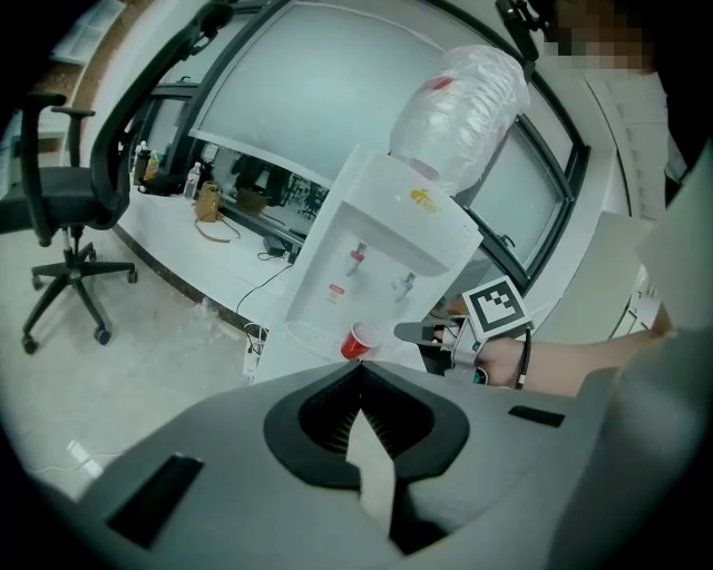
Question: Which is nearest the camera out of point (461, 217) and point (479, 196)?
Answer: point (461, 217)

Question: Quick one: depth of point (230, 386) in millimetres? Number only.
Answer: 509

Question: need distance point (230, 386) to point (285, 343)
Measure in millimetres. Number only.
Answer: 423

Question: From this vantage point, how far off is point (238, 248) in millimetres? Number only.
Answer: 647

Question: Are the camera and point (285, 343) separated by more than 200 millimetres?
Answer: yes

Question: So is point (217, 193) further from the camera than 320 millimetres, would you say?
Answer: yes

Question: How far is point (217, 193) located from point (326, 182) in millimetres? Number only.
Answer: 569

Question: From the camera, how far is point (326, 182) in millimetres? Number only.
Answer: 822

